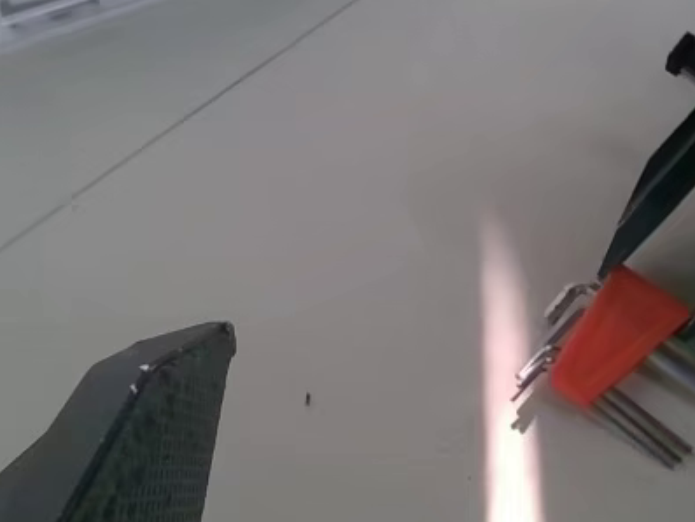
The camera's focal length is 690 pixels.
> distance camera the holder at 620,333
In inches, please.
8.0
> distance camera point 645,419
In inches, please.
7.4
> distance camera point 126,361
In inches, please.
3.1
> distance camera point 230,335
In inches, please.
3.9
> distance camera point 618,338
In inches, please.
8.0
> distance camera point 212,431
In inches, please.
3.6
> How far from the holder at 620,333 is point 119,449? In inches, please.
6.8
> What's the depth of point 119,449 in this frame? In inches, please.
2.6
